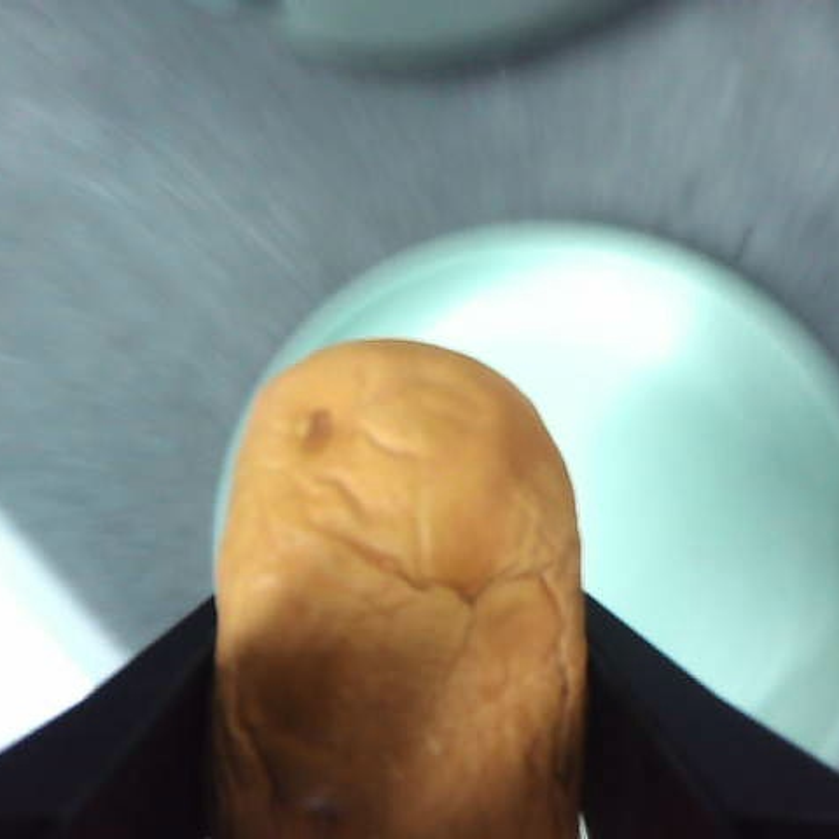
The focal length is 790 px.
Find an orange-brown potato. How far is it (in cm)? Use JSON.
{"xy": [401, 645], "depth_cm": 8.9}
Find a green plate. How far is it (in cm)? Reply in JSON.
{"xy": [741, 540], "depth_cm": 24.0}
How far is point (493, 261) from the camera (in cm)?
24.9
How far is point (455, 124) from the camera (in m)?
0.280
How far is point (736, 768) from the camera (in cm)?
7.3
